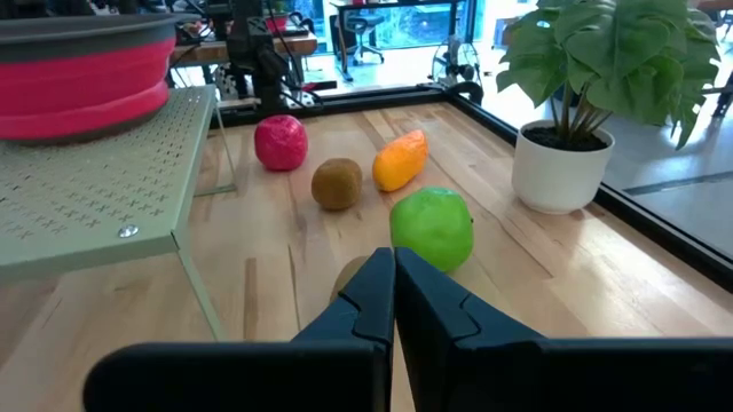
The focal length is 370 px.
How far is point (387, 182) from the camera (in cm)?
46.1
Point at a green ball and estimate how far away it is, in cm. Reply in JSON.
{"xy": [431, 222], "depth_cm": 30.9}
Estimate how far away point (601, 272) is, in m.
0.338
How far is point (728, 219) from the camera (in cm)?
179.5
